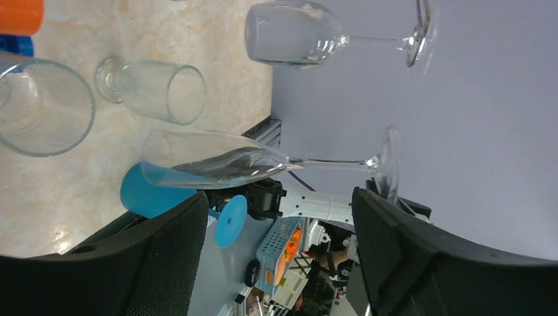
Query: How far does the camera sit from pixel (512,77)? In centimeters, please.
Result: 61.1
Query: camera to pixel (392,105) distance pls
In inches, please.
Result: 29.1
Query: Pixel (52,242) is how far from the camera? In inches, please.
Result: 13.2
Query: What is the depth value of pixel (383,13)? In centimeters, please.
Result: 66.8
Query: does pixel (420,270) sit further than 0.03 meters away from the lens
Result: Yes
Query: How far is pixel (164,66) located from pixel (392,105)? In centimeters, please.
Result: 60.2
